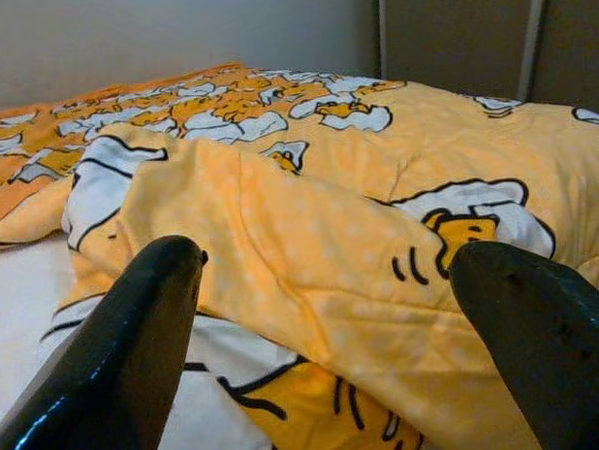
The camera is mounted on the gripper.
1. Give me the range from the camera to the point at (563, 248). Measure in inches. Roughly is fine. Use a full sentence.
The point at (563, 248) is at a depth of 15 inches.
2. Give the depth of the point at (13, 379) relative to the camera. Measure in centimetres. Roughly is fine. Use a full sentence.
Along the camera's viewing axis, the point at (13, 379) is 28 centimetres out.
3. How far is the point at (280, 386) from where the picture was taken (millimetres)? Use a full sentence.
The camera is separated from the point at (280, 386) by 267 millimetres.
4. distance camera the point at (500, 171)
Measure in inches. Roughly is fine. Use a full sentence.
Relative to the camera, the point at (500, 171) sits at a depth of 17 inches.
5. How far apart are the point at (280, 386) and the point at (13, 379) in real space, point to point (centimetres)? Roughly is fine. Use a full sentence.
The direct distance between the point at (280, 386) and the point at (13, 379) works out to 19 centimetres.
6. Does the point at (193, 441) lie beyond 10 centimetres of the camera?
yes
